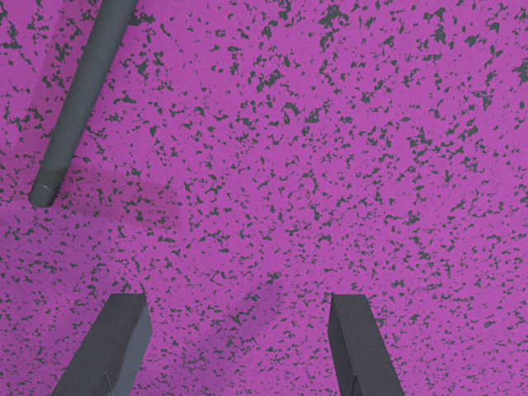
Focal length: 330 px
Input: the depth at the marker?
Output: Close to 143 mm.
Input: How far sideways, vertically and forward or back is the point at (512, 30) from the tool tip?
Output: Head 115 mm to the right, 107 mm up and 51 mm forward.
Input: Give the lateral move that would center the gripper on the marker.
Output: Roughly 69 mm to the left.
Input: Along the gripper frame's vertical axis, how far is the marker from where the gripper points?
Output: About 81 mm up.
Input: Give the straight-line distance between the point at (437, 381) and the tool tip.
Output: My estimate: 178 mm.
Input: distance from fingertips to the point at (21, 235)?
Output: 138 mm away.
